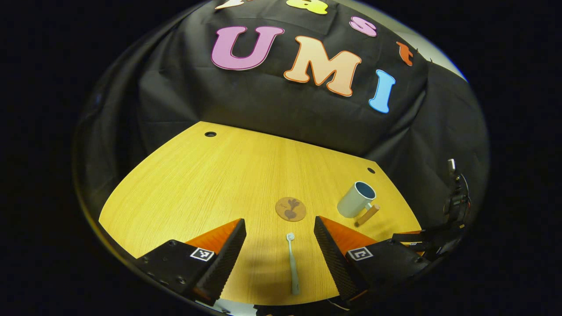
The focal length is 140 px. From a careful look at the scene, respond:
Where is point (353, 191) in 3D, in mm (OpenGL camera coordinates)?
(183, -86, -311)

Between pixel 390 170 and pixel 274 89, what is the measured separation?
3.439 feet

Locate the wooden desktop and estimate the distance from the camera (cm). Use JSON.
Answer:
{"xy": [210, 184], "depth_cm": 32.3}

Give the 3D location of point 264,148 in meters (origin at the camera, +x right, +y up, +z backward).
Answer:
(-0.068, 0.060, -0.567)

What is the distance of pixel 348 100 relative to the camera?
0.600m

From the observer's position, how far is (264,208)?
1.008 feet

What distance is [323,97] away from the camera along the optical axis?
0.593m

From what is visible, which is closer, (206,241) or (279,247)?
(206,241)

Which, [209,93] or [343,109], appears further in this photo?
[343,109]

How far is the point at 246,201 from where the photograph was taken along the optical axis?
12.20 inches

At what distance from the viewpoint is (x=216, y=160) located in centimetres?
41.1

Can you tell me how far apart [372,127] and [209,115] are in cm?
92.5

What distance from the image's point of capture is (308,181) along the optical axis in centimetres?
44.9

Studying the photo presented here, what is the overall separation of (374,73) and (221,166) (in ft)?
2.902

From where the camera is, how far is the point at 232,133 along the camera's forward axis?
0.617m

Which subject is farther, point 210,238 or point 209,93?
point 209,93

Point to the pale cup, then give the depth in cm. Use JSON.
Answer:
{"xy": [356, 199], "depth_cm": 30.1}

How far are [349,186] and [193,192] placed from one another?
50.8cm

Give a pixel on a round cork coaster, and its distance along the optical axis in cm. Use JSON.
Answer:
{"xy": [290, 209], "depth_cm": 32.3}

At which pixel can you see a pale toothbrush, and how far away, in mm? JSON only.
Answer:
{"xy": [292, 263], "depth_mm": 194}

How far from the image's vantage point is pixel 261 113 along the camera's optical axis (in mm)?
636
